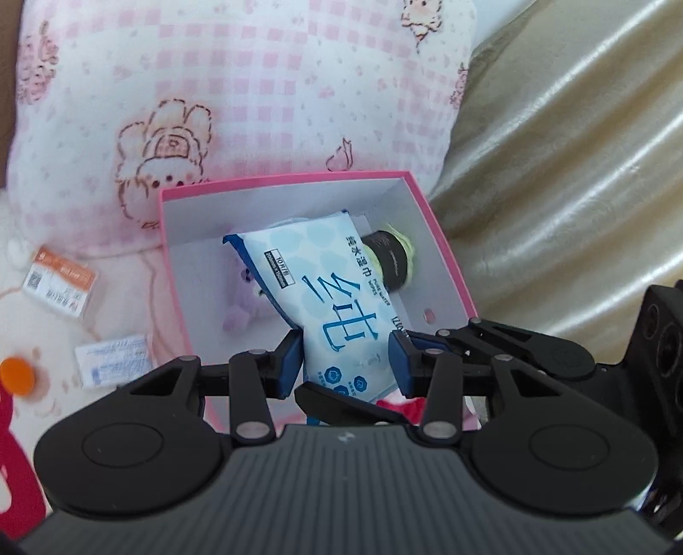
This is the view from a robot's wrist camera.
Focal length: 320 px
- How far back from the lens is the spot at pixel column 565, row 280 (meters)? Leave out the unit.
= 0.491
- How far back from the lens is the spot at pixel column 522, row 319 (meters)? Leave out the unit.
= 0.558
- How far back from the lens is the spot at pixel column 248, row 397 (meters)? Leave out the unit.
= 0.074
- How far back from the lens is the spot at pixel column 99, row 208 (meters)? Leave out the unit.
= 0.229
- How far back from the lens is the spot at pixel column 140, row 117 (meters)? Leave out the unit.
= 0.218
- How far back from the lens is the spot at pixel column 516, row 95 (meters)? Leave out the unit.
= 0.509
